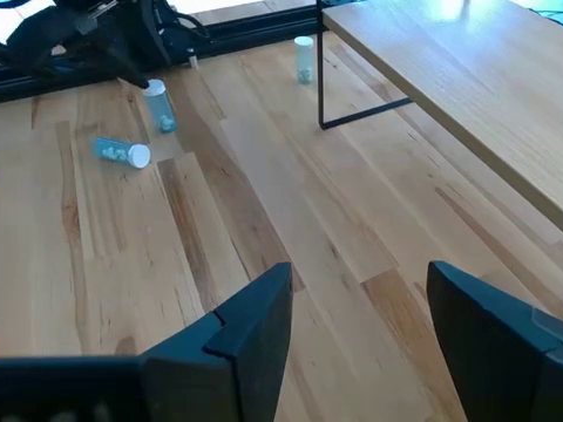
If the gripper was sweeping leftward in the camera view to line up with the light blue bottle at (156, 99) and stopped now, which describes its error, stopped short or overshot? stopped short
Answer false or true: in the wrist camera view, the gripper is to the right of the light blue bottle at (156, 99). true
